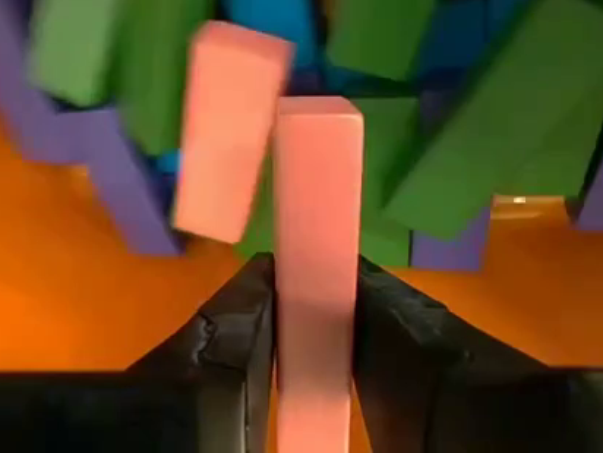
In a mirror-image copy of this photo, is the green block seen at (572, 41) to the left or right of the pink block seen at (242, 57)?
=> left
If the pink block seen at (242, 57) were pushed straight away from the green block seen at (572, 41), which way would it move from the camera's view, right or left?
=> left
